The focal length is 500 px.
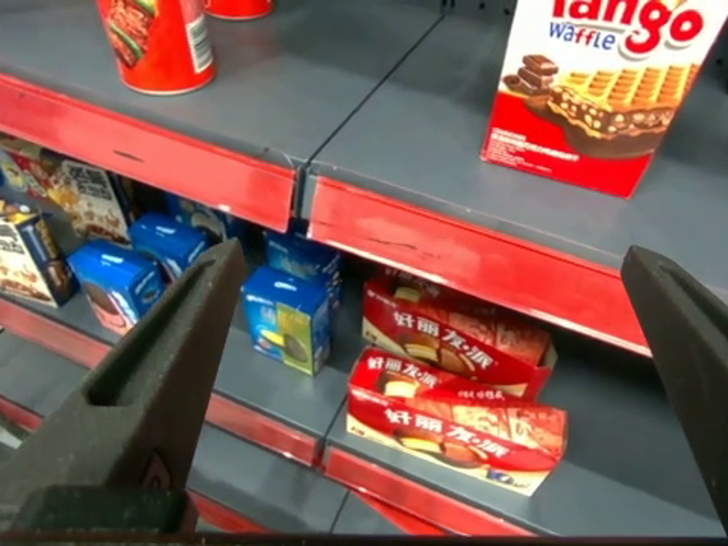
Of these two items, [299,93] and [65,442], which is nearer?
[65,442]

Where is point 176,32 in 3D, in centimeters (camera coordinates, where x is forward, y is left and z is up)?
(34.3, 12.5, 16.2)

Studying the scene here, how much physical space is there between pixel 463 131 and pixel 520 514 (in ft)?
1.510

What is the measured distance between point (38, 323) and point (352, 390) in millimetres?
494

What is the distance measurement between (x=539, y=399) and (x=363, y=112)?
18.84 inches

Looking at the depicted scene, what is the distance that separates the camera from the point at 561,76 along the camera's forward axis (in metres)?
0.269

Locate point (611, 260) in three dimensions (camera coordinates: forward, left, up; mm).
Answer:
(271, -141, 7)

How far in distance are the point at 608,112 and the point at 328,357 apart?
504 mm

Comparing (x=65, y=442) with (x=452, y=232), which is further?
(x=452, y=232)

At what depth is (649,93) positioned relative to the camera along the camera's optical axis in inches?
10.11

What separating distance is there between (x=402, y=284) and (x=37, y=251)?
47.8cm

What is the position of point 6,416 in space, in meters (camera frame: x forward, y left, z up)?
(1.106, 0.753, -0.304)

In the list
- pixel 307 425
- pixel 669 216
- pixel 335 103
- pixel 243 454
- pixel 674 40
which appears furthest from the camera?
pixel 243 454

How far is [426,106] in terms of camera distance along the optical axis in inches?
14.68

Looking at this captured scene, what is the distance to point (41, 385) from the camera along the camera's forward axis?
1.068 meters

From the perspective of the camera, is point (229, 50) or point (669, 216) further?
point (229, 50)

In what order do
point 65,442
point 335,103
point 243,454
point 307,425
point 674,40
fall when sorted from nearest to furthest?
point 65,442, point 674,40, point 335,103, point 307,425, point 243,454

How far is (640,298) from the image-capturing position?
11.0 cm

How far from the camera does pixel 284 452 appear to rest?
0.666m

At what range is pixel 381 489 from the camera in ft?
2.078

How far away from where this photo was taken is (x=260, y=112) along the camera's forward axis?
0.358m

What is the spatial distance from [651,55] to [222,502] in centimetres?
94.5

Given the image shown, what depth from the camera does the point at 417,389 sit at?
1.791 ft
